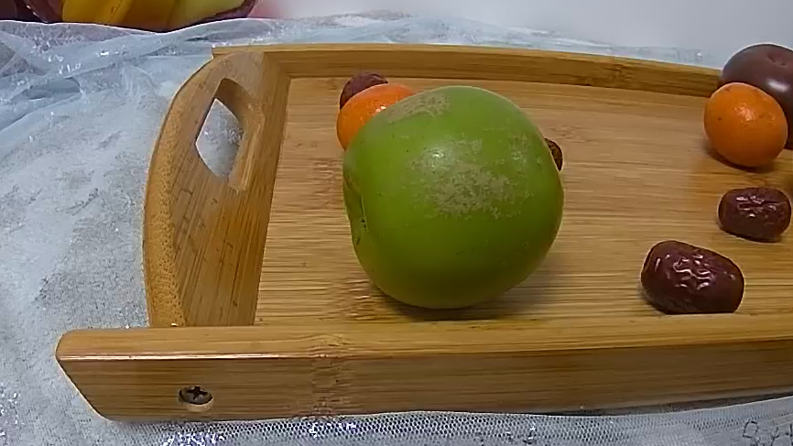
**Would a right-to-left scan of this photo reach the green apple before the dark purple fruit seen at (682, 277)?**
no

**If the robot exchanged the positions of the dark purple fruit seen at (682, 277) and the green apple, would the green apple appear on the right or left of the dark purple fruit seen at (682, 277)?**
right

